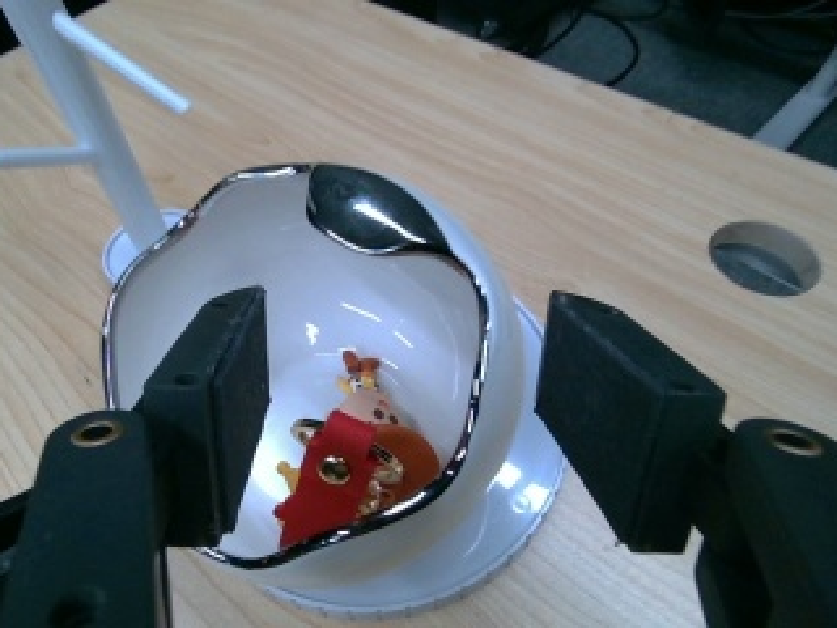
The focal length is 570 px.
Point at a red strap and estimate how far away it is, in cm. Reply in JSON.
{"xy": [317, 508], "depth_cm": 13.9}
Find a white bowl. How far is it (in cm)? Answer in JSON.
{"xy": [417, 307], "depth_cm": 21.1}
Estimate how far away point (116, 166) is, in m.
0.25
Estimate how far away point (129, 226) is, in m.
0.28
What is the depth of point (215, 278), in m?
0.22
